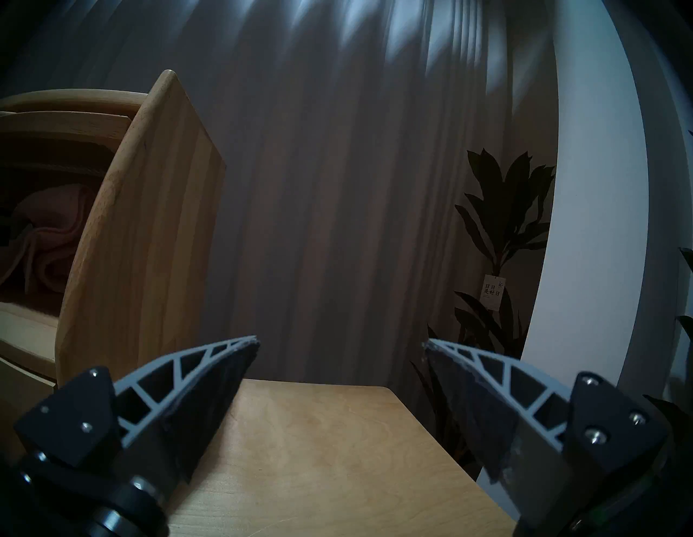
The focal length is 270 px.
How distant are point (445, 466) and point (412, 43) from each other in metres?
1.695

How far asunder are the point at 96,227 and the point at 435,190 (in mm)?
1336

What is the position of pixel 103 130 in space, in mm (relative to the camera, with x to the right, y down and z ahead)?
(-201, -115, 179)

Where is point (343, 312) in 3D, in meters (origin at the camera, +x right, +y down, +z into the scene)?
(0.008, 0.207, 1.180)

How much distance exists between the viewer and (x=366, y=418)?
1.543 ft

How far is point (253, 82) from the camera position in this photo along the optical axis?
1.020 meters

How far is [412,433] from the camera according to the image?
1.449 feet

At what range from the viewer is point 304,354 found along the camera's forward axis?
1.145 m

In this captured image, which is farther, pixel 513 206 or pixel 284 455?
pixel 513 206

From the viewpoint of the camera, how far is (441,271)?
132.5cm

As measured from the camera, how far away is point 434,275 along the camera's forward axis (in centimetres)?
131.7

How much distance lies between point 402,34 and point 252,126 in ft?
3.068

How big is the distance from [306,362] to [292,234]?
1.851ft

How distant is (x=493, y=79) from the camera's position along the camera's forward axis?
1.416 m

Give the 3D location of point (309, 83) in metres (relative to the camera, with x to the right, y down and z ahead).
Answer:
(-0.145, -0.802, 1.078)

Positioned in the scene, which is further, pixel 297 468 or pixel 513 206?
pixel 513 206

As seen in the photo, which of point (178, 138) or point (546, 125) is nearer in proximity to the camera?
point (178, 138)

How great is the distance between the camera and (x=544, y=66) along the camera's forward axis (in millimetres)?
1261

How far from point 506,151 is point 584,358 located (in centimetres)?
147.2

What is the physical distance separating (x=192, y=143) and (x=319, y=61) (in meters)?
1.109

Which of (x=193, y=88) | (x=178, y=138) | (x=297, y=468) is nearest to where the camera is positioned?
(x=178, y=138)

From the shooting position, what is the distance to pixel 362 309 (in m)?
1.199

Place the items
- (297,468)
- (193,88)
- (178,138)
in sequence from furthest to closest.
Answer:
(193,88) > (297,468) > (178,138)
